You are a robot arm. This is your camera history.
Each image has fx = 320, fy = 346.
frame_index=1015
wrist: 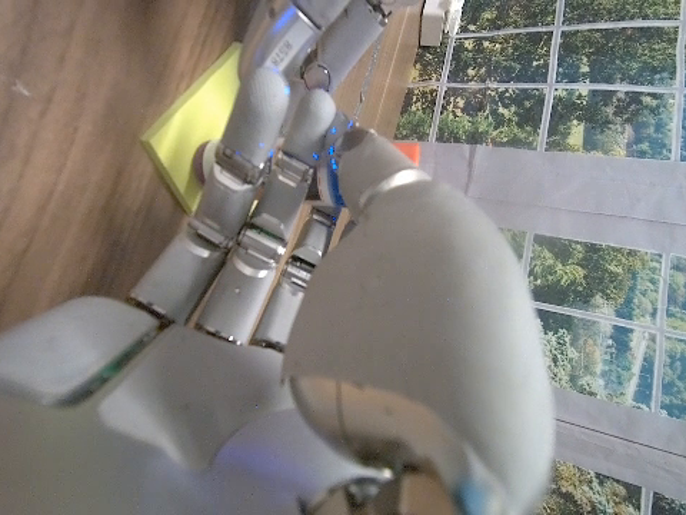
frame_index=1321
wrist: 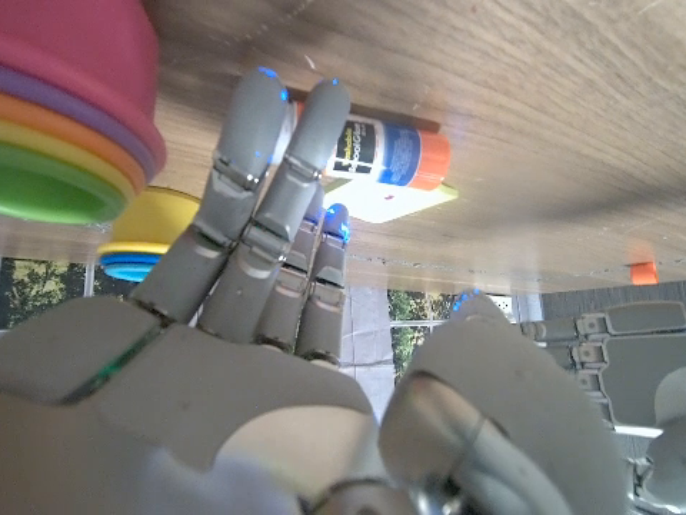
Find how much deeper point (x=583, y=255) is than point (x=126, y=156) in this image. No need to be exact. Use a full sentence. The depth of point (x=583, y=255) minus the depth of point (x=126, y=156) comes out to 34 cm.
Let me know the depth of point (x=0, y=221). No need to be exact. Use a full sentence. The distance between the camera and point (x=0, y=221) comes out to 30 cm.
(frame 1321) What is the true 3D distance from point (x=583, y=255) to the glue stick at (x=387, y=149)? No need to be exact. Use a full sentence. The distance of point (x=583, y=255) from the glue stick at (x=387, y=149) is about 41 cm.
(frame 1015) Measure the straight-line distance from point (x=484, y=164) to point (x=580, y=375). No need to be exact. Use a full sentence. Measured point to point, point (x=484, y=164) and point (x=580, y=375) are 37 cm apart.
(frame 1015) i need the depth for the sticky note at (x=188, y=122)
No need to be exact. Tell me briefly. The depth of the sticky note at (x=188, y=122) is 14 cm.
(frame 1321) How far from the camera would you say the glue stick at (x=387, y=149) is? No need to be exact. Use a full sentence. Relative to the camera, the glue stick at (x=387, y=149) sits at a depth of 15 cm.
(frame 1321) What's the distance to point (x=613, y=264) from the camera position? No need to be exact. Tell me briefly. The camera sees point (x=613, y=264) at a depth of 49 cm.
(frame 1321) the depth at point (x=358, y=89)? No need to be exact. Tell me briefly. The picture puts point (x=358, y=89) at a depth of 14 cm.
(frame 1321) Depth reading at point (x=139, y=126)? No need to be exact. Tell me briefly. Point (x=139, y=126) is at a depth of 9 cm.
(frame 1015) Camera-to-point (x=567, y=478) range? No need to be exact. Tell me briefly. Point (x=567, y=478) has a depth from the camera of 48 cm.
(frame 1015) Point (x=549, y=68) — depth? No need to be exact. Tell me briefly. The distance from the camera to point (x=549, y=68) is 64 cm.
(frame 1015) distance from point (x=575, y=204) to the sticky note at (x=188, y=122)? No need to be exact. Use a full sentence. Between point (x=575, y=204) and the sticky note at (x=188, y=122), the distance is 63 cm.
